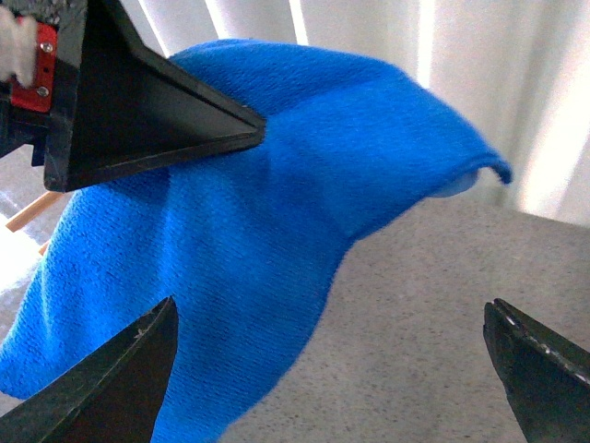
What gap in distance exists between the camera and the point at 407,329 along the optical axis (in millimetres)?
384

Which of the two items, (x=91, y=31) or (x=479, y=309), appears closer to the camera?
(x=91, y=31)

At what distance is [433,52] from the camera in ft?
1.237

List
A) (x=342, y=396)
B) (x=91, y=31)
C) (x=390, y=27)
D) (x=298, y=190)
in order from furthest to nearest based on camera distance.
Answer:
1. (x=390, y=27)
2. (x=342, y=396)
3. (x=298, y=190)
4. (x=91, y=31)

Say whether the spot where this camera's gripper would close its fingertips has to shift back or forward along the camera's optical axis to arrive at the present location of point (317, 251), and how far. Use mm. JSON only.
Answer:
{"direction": "forward", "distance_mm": 61}

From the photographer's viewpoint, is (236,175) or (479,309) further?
(479,309)

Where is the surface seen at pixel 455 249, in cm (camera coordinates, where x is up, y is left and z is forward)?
(-2.9, -19.3, 44.0)

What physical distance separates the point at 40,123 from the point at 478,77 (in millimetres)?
412

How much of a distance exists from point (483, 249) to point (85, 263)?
418 mm

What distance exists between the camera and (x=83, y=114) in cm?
11.6

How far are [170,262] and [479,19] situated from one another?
370 mm

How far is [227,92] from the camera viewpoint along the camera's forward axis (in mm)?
151

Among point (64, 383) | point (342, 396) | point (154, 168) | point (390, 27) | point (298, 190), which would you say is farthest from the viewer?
point (390, 27)

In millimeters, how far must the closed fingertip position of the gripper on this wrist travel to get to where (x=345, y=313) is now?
326

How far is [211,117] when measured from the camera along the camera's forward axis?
140 millimetres

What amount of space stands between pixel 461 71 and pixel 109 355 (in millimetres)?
427

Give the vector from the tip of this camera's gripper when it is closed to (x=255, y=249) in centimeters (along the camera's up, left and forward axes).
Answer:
(1.3, 2.4, 5.2)

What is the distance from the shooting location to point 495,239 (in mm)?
438

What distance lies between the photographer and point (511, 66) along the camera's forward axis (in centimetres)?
37.9

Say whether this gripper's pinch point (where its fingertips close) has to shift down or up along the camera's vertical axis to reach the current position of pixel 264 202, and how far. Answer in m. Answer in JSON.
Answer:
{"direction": "up", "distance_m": 0.032}

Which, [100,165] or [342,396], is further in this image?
[342,396]

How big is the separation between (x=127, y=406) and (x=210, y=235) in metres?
0.081

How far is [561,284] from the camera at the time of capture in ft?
1.249

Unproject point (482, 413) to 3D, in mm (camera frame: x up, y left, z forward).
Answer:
(-164, -163, 316)

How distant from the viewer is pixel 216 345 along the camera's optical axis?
0.148 metres

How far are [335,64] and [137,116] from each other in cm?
8.4

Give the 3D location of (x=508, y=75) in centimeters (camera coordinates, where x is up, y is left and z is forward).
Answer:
(16.0, -22.7, 38.6)
